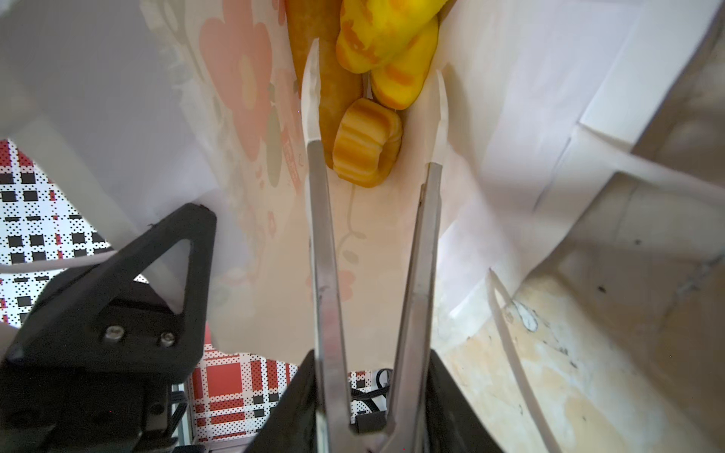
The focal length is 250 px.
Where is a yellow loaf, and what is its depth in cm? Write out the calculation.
Position in the image: (368, 137)
Edge pixels: (337, 133), (397, 153)
Span in the image = √((397 - 337)² + (153 - 133)²) = 63 px
True span ≈ 5.6 cm
Depth = focal length × true span / span in the image = 250 × 5.6 / 63 = 22.2 cm
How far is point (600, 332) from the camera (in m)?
0.089
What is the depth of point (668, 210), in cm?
6.8
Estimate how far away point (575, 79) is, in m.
0.077
